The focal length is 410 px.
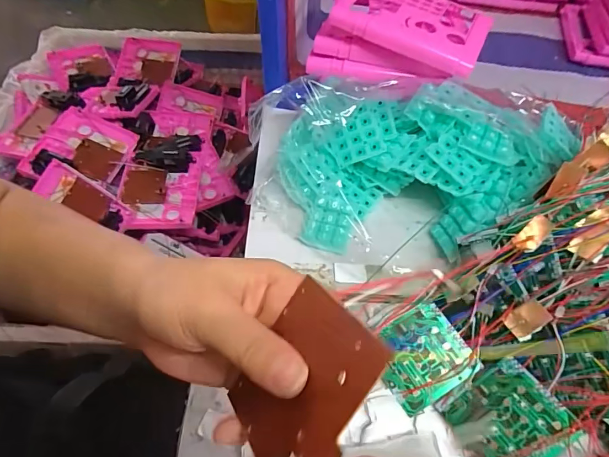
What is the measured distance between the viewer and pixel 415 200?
432 mm

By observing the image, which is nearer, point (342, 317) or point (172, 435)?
point (342, 317)

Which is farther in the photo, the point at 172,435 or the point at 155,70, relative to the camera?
the point at 155,70

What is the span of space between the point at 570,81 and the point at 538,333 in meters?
0.381

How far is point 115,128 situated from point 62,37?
1.618 ft

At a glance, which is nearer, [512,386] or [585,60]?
[512,386]

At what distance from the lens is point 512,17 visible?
0.637 meters

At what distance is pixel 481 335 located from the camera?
0.332 m

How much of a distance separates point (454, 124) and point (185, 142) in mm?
525

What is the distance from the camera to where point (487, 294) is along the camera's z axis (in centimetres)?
34.0

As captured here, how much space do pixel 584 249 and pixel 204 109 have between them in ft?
2.647

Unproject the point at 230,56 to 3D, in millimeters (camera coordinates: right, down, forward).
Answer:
(-198, -463, 1095)

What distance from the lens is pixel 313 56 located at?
0.482m

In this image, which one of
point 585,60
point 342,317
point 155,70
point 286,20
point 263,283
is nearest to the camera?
point 342,317

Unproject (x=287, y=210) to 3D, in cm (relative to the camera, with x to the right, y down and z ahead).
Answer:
(-1.8, -2.0, 43.1)

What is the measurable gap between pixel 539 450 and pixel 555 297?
111 mm

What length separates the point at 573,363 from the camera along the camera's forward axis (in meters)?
0.307

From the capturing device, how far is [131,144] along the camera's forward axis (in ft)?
2.523

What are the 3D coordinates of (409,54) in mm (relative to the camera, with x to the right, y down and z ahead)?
(112, -185, 435)

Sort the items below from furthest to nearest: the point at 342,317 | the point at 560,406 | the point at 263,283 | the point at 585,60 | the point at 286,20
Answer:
the point at 585,60 > the point at 286,20 > the point at 560,406 > the point at 263,283 > the point at 342,317

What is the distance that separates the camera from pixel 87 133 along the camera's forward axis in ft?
2.498

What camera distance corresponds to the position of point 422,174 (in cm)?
39.4

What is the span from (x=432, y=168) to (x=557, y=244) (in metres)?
0.124
